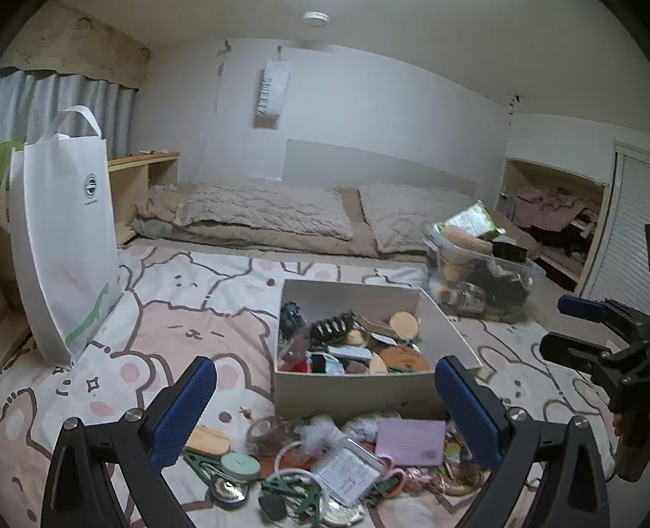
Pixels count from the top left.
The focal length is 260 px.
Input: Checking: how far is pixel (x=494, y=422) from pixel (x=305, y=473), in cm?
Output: 28.0 centimeters
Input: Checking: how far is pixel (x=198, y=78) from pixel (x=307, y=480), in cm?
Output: 157.0 centimeters
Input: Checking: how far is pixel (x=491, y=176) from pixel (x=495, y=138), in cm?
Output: 27.0 centimeters
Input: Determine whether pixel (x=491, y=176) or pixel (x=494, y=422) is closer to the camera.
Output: Pixel (x=494, y=422)
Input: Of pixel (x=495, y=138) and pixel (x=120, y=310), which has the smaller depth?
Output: Pixel (x=120, y=310)
